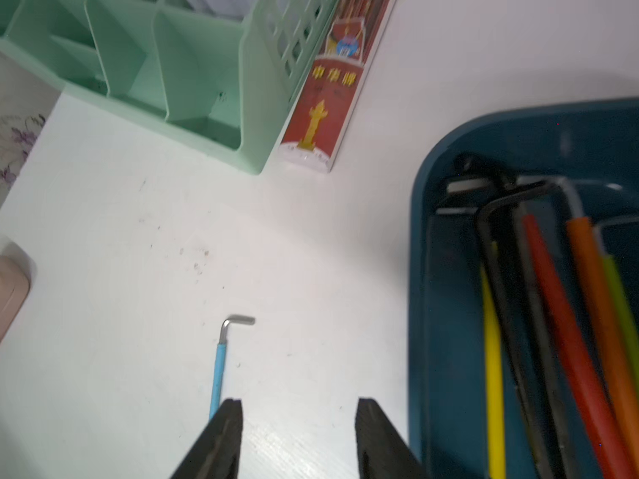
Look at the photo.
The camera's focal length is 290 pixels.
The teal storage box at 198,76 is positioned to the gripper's left.
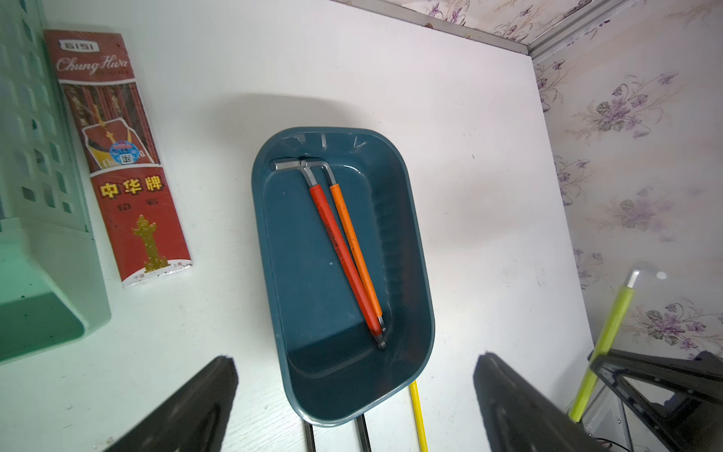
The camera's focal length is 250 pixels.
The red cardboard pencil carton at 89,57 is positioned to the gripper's left.
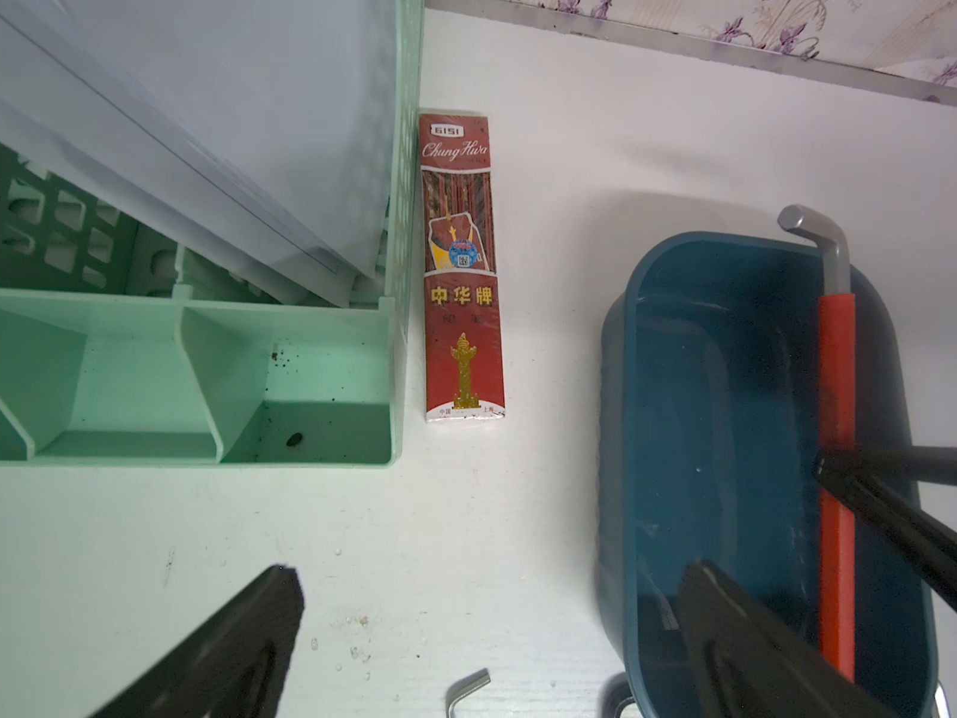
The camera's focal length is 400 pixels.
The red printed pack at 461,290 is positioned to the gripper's left.
